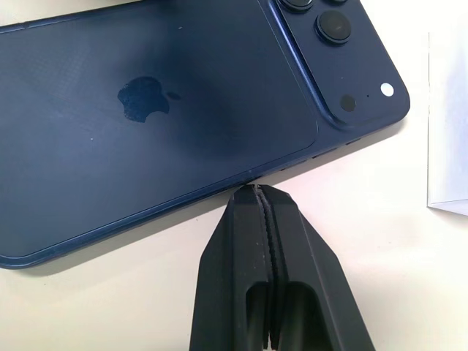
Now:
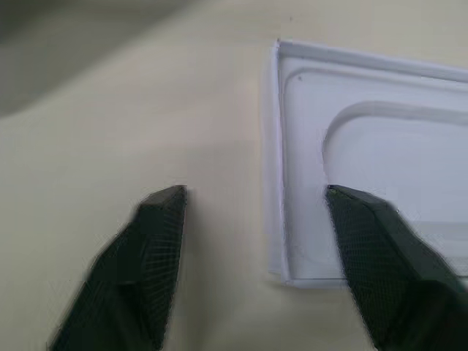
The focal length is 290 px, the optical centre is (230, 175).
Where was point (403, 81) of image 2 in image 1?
out of view
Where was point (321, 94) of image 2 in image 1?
out of view
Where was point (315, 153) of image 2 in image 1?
out of view
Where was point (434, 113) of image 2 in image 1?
out of view
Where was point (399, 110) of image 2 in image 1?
out of view
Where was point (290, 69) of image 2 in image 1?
out of view
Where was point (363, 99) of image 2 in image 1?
out of view
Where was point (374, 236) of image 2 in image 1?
on the gripper
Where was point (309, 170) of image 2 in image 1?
out of view
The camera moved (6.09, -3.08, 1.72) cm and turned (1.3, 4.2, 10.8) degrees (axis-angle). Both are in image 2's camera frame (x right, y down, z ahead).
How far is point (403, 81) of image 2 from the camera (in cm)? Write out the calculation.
In image 1: out of view, so can't triangulate
Estimated depth: about 12.9 cm
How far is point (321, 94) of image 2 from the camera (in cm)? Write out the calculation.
In image 1: out of view, so can't triangulate
Estimated depth: about 11.8 cm
